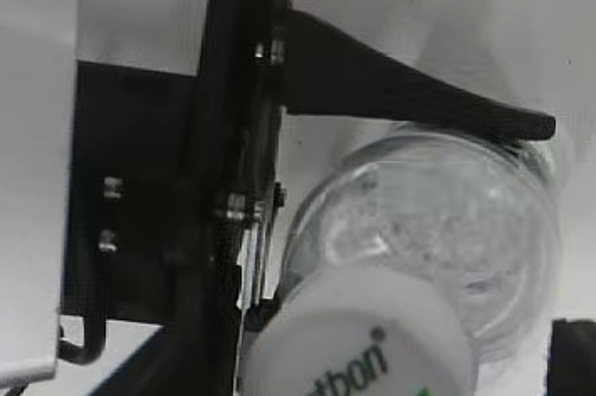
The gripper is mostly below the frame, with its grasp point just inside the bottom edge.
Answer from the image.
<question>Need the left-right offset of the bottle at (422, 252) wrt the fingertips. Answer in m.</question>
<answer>0.011 m right</answer>
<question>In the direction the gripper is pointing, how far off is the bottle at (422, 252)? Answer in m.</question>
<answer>0.051 m</answer>
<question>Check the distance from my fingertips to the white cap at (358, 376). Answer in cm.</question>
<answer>1.0 cm</answer>
